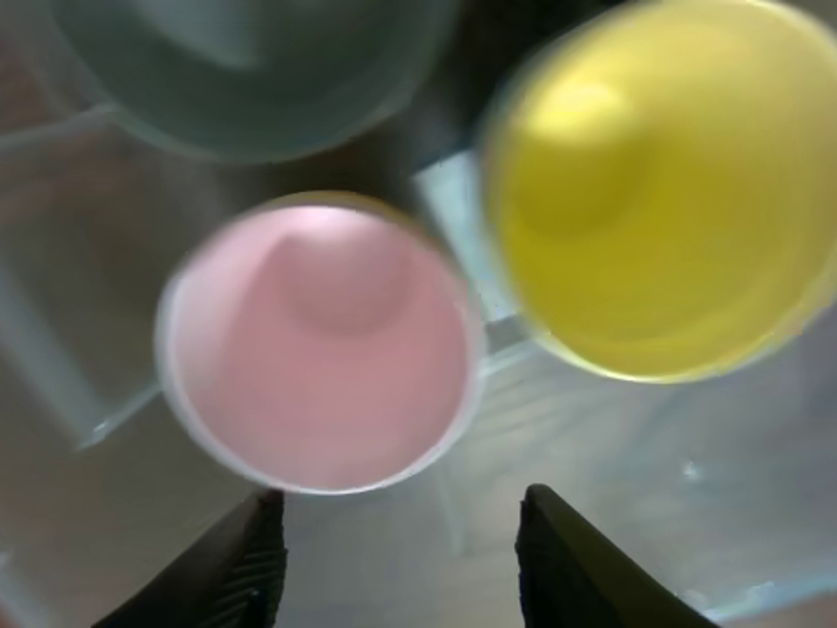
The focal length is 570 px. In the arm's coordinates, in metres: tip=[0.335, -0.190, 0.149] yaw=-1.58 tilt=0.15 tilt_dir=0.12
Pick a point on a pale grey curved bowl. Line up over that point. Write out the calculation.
Pale grey curved bowl: at (250, 81)
Going straight down, the gripper lands at: (391, 296)
Offset right in the image ≈ -0.051 m
Offset up in the image ≈ 0.080 m
Image right, in the arm's axes = (cos(yaw), sin(yaw)) = (cos(-1.58), sin(-1.58)) = (-0.009, -1.000)
Image up, in the arm's axes = (-sin(yaw), cos(yaw)) = (1.000, -0.009)
Move = offset right * image right + offset up * image up = -0.051 * (-0.009, -1.000) + 0.080 * (1.000, -0.009) = (0.080, 0.050) m
New position = tip + move = (0.335, -0.190) + (0.080, 0.050) = (0.415, -0.140) m
Length of the move = sqrt(0.080^2 + 0.050^2) = 0.094 m
Lined up already (within 0.02 m)? 0.094 >= 0.02, so no
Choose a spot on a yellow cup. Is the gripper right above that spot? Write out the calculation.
Yellow cup: at (684, 164)
Going straight down, the gripper lands at: (391, 296)
Offset right in the image ≈ 0.088 m
Offset up in the image ≈ 0.054 m
Image right, in the arm's axes = (cos(yaw), sin(yaw)) = (cos(-1.58), sin(-1.58)) = (-0.009, -1.000)
Image up, in the arm's axes = (-sin(yaw), cos(yaw)) = (1.000, -0.009)
Move = offset right * image right + offset up * image up = 0.088 * (-0.009, -1.000) + 0.054 * (1.000, -0.009) = (0.053, -0.088) m
New position = tip + move = (0.335, -0.190) + (0.053, -0.088) = (0.388, -0.278) m
Length of the move = sqrt(0.053^2 + (-0.088)^2) = 0.103 m
Lined up (within 0.02 m)? 0.103 >= 0.02, so no
